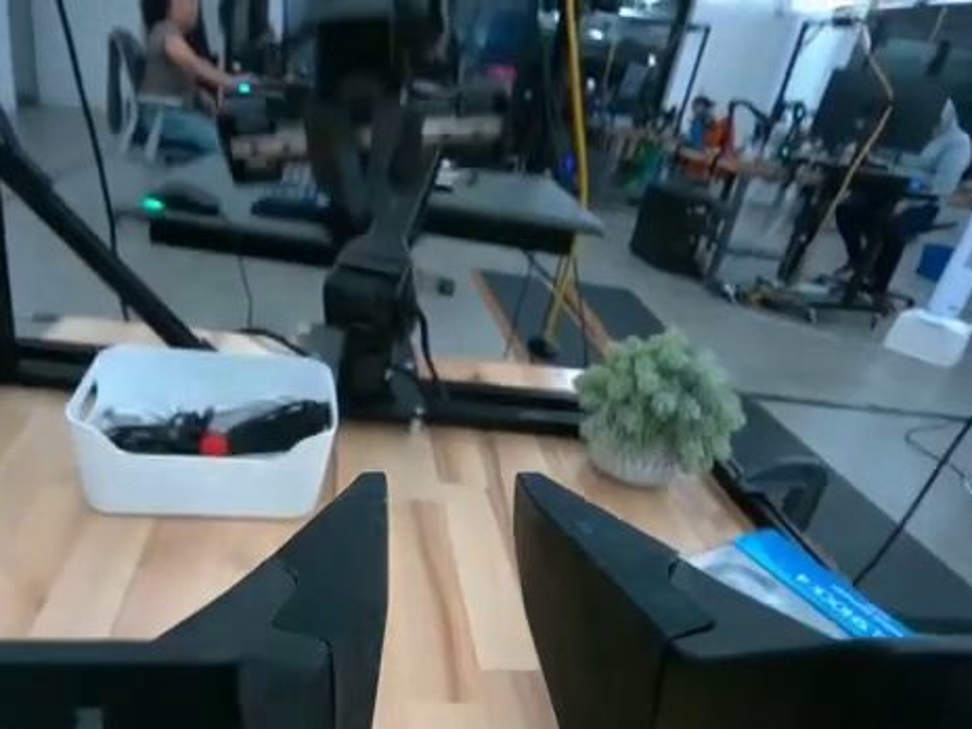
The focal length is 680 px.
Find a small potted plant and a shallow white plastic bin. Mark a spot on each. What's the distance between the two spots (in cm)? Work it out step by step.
Small potted plant: pixel (658, 399), depth ≈ 58.1 cm
Shallow white plastic bin: pixel (145, 380), depth ≈ 58.2 cm
Gap across the image ≈ 44.3 cm
Depth gap = 58.2 - 58.1 = 0.1 cm
Straight-line distance = √(gap across the image² + depth gap²) = √(44.3² + 0.1²) = 44.3 cm
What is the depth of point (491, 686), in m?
0.423
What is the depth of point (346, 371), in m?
0.685
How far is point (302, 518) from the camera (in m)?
0.544
